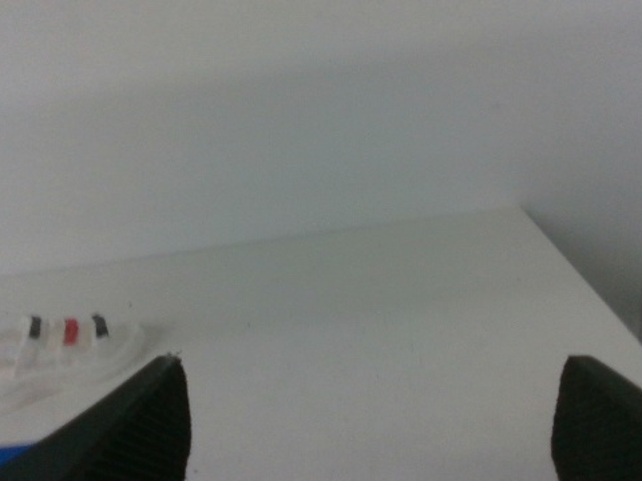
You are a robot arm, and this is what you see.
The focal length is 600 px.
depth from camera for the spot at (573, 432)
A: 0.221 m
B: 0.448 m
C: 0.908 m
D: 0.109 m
D
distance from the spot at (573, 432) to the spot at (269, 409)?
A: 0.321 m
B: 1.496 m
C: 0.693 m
A
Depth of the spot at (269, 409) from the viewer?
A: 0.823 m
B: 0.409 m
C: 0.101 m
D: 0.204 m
B
